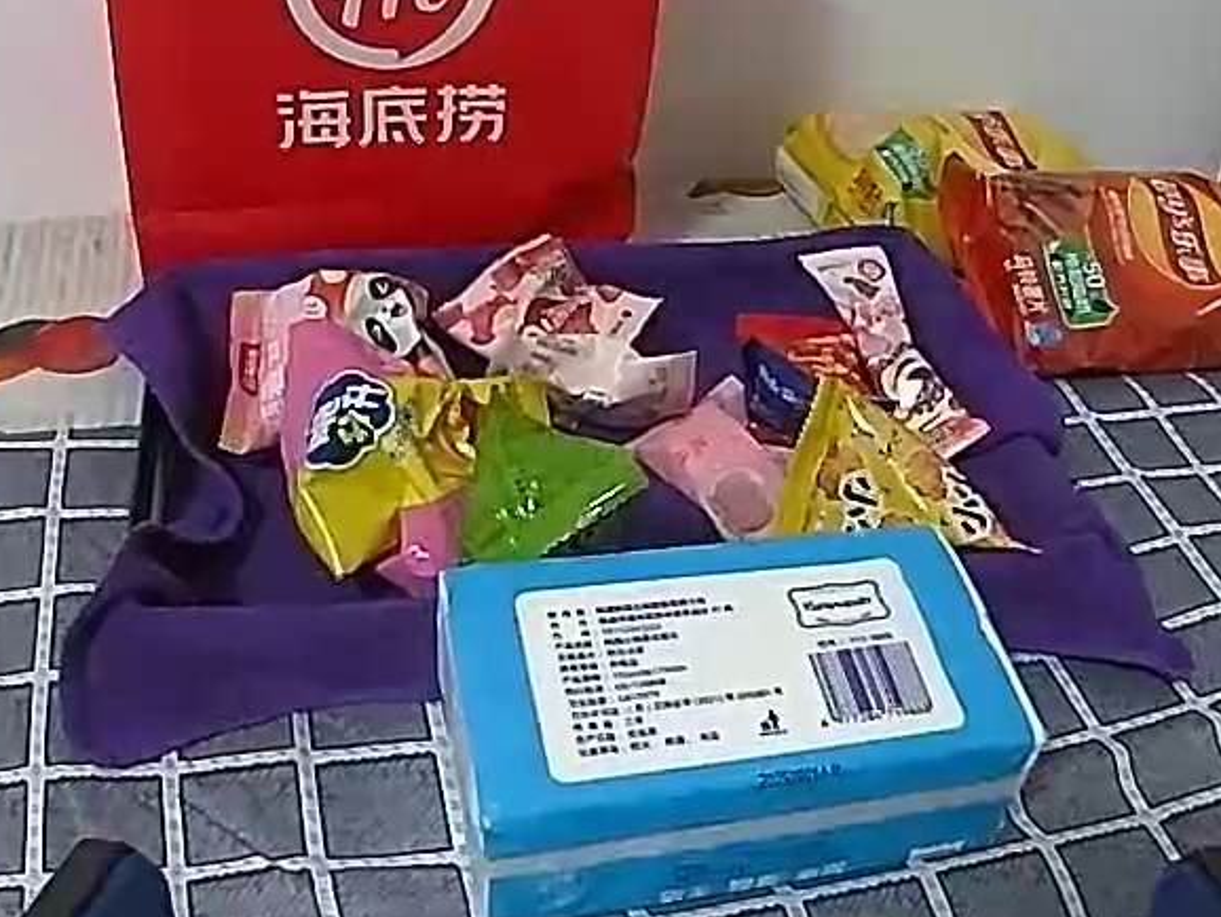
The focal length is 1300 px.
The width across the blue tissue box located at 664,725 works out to 9.8 cm.
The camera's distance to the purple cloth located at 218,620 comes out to 37.3 cm.
